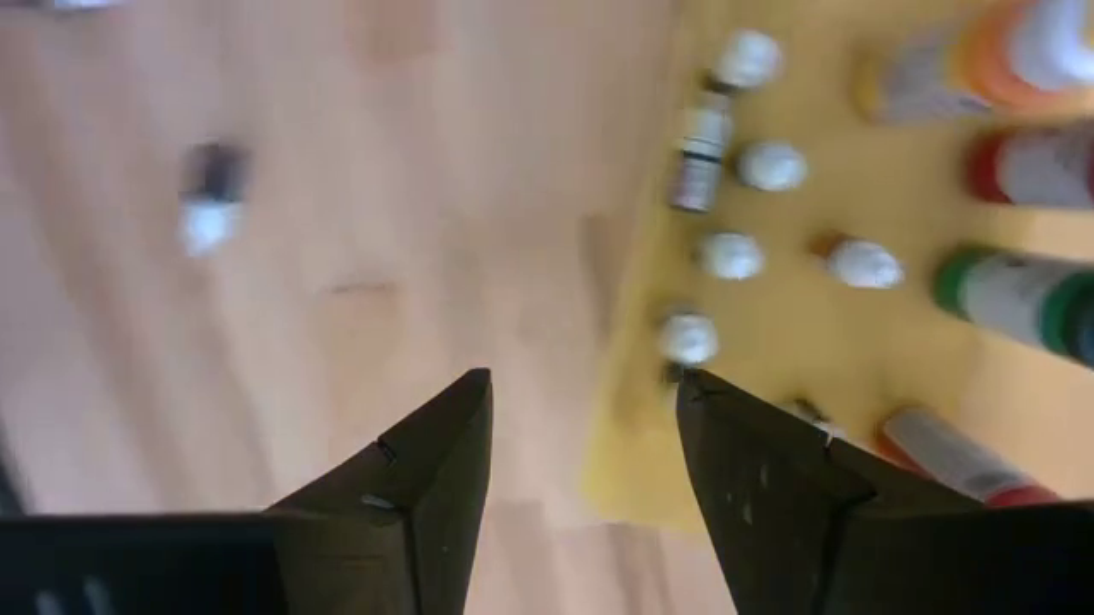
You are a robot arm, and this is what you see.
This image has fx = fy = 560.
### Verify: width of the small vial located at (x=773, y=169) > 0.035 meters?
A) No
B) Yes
A)

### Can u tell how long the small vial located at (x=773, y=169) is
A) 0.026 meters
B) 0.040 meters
A)

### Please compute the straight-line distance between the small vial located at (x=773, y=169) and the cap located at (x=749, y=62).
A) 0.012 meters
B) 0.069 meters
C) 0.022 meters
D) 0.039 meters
D)

